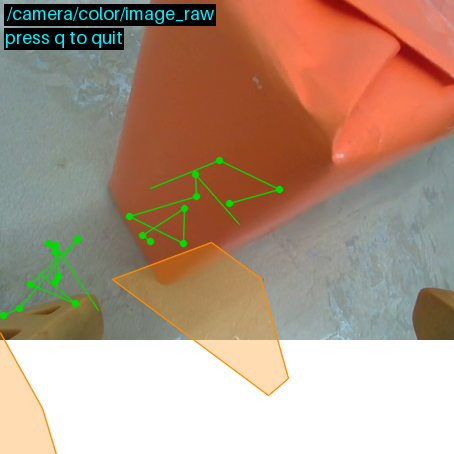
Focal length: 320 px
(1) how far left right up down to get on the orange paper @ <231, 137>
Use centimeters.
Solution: 0.6 cm left / 5.0 cm up
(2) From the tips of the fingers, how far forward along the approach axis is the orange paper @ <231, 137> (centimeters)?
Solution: 0.5 cm
